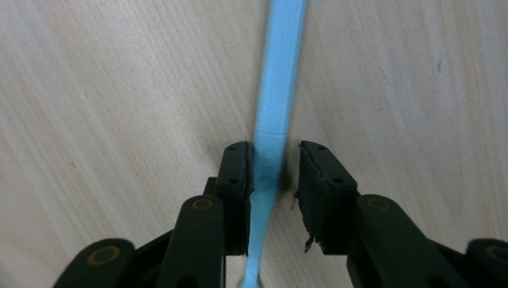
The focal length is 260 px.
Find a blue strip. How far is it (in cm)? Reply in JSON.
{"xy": [273, 90], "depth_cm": 9.8}
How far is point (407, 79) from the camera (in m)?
0.099
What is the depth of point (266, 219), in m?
0.102
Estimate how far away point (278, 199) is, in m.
0.101
